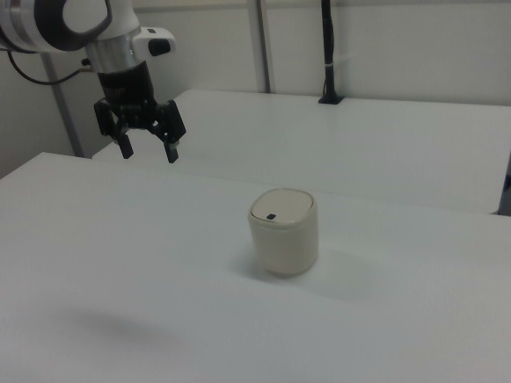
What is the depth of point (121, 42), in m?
0.753
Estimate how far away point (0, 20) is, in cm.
67.6
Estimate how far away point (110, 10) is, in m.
0.718
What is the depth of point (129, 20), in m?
0.755
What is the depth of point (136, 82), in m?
0.797
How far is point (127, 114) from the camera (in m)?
0.848
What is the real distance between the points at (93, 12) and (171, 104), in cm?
18.6
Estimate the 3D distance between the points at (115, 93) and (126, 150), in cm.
13.4
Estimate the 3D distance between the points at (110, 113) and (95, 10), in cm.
22.0
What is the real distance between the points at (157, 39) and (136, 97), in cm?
9.1
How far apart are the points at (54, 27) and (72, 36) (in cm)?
2.3
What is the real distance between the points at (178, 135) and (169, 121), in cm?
2.8
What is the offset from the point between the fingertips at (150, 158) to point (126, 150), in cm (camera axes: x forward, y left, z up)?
0.6, 4.3, 1.4
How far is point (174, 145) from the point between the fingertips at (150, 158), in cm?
6.1
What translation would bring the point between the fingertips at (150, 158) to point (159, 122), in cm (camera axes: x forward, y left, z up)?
-4.1, -2.2, 5.4
